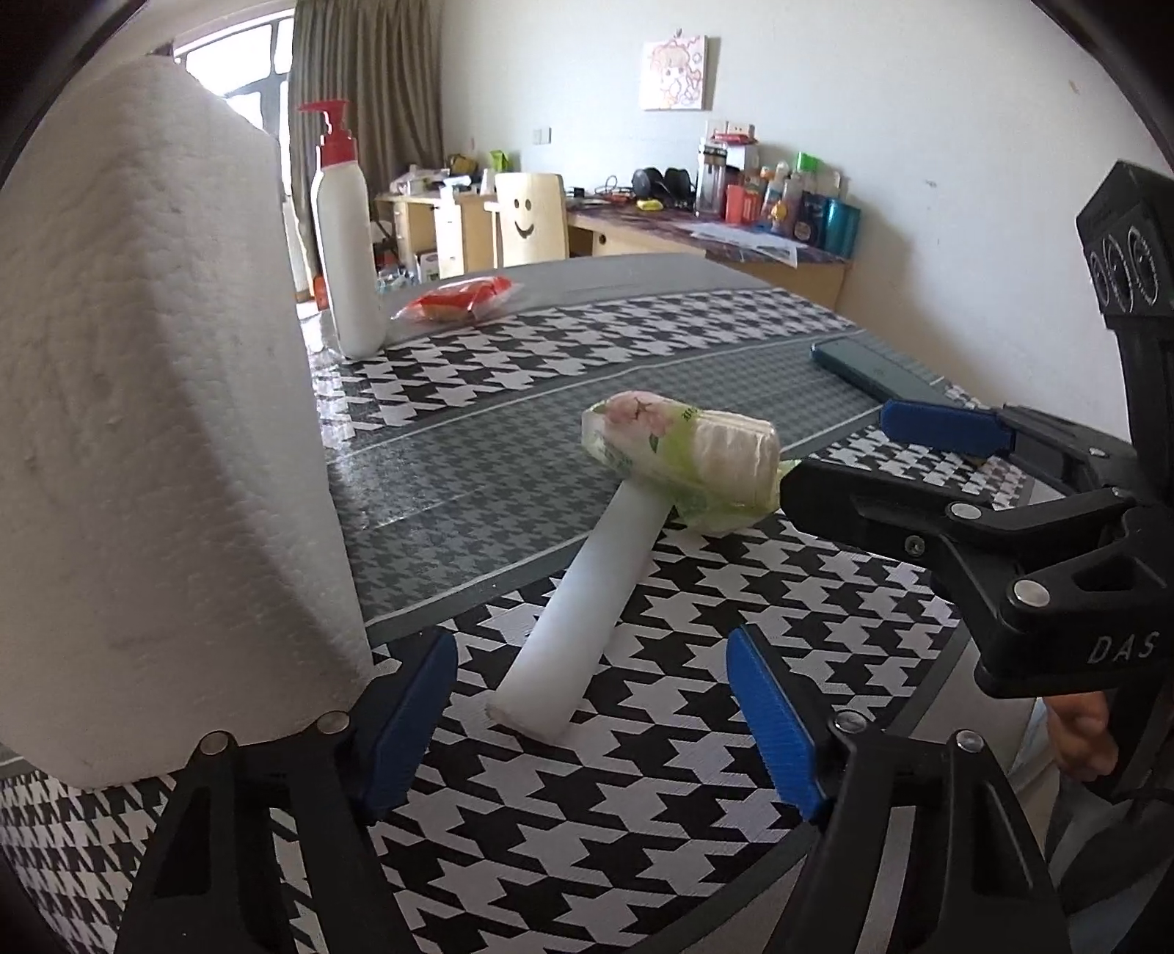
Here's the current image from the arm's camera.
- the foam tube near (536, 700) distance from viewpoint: 11.5 cm
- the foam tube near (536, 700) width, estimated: 2.2 cm
